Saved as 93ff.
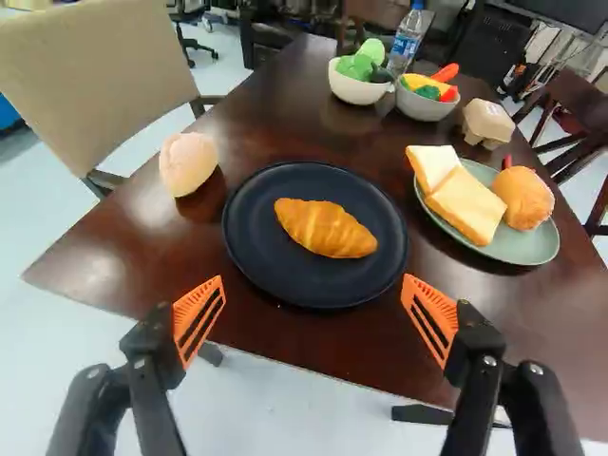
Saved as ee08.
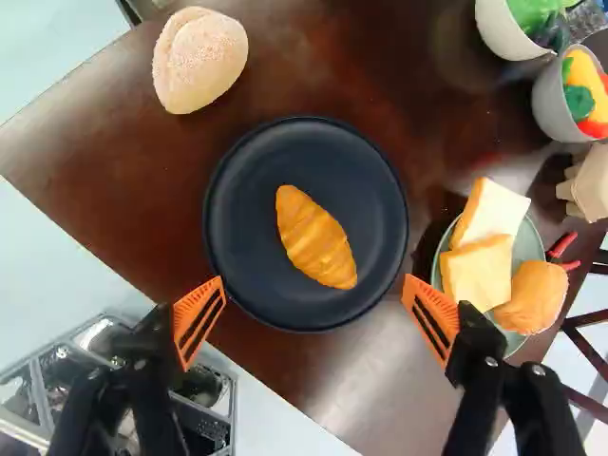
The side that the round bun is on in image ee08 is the left.
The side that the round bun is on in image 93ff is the right.
